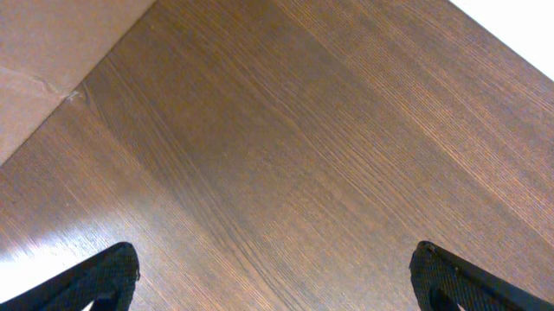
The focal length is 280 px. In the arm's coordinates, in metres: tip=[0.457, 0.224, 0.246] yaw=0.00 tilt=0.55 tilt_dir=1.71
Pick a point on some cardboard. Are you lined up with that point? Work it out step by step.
Cardboard: pixel (61, 34)
Spot straight below the gripper: (295, 202)
Offset right in the picture: about -0.278 m
Offset up in the picture: about 0.198 m
Picture right, in the arm's axes = (cos(yaw), sin(yaw)) = (cos(0.00), sin(0.00)) = (1.000, 0.000)
Picture up, in the arm's axes = (-sin(yaw), cos(yaw)) = (0.000, 1.000)
Move = offset right * picture right + offset up * picture up = -0.278 * (1.000, 0.000) + 0.198 * (0.000, 1.000) = (-0.278, 0.198) m
Target = tip + move = (0.457, 0.224) + (-0.278, 0.198) = (0.179, 0.422) m
Length of the move = sqrt((-0.278)^2 + 0.198^2) = 0.341 m
Lined up (within 0.02 m)? 0.341 >= 0.02, so no
